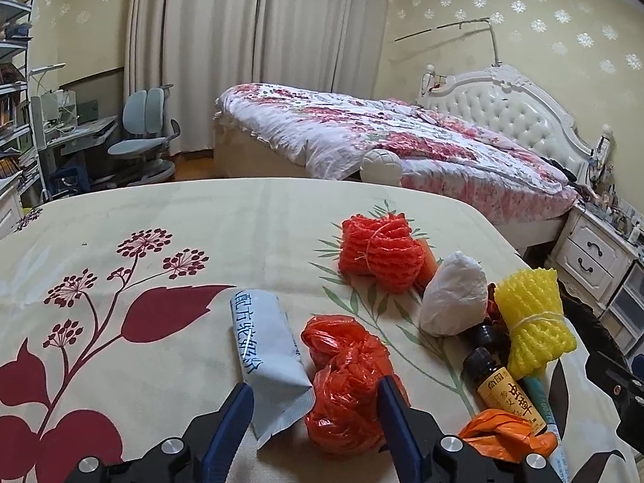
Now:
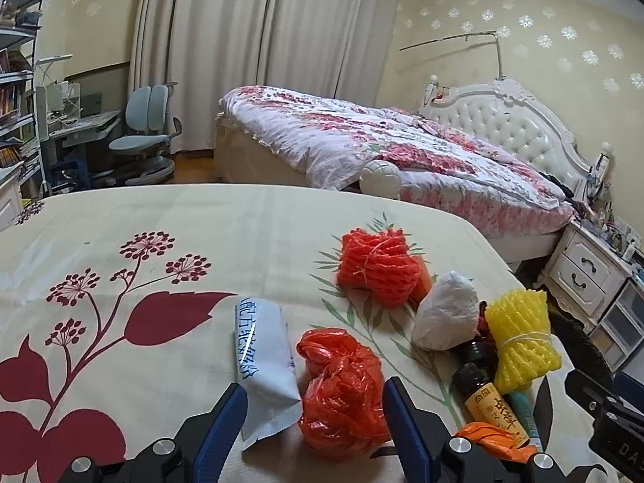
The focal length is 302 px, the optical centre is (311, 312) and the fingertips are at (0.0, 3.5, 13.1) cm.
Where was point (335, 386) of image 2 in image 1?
[345, 380]
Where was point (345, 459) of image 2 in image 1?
[353, 456]
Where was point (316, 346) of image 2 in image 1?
[322, 335]
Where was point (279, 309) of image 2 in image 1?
[276, 300]
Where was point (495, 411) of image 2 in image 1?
[510, 397]
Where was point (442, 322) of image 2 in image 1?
[449, 305]
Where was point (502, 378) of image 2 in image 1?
[516, 362]
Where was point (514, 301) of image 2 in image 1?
[524, 280]
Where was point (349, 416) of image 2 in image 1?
[359, 414]
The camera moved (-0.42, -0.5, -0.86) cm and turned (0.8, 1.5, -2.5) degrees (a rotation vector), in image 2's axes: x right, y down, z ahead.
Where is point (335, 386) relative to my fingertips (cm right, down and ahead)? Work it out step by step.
In image 1: (345, 380)
Lens distortion: small
With the camera's turn undone = (345, 380) rotated by (-0.8, -1.5, 2.5) degrees = (334, 386)
Shift in x = 334 - 335 = -1 px, too small to triangulate
Estimated depth ~ 13.0 cm
Right of the camera = (x - centre x) * depth / focal length = (335 - 311) * 13.0 / 302 = 1.0 cm
Down from the camera = (y - centre y) * depth / focal length = (386 - 312) * 13.0 / 302 = 3.2 cm
Offset = (right, down, depth) - fingertips = (1.0, 3.2, 13.0) - (0.0, 3.5, 13.1) = (1.0, -0.3, -0.1) cm
Would the fingertips close on that exact spot? yes
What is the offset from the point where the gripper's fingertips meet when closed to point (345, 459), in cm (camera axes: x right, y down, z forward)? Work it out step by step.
In image 1: (353, 456)
Lens distortion: too large to triangulate
Estimated depth ~ 14.5 cm
Right of the camera ~ 1.8 cm
Down from the camera ~ 7.7 cm
Offset = (right, down, depth) - fingertips = (1.8, 7.7, 14.5) - (0.0, 3.5, 13.1) = (1.8, 4.2, 1.4) cm
Would the fingertips close on that exact spot? no
